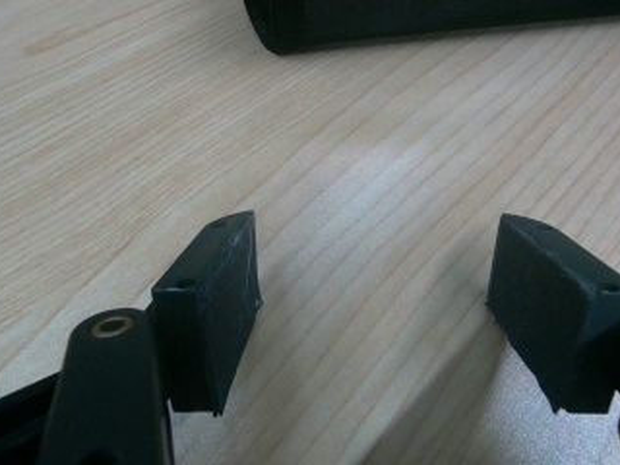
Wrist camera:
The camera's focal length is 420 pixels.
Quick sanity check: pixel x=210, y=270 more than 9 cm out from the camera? nope
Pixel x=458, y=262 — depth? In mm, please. 109 mm
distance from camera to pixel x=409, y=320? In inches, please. 4.0 in
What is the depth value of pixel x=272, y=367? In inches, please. 3.9 in
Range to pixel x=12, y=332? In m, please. 0.106 m
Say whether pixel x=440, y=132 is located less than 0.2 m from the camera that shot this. yep
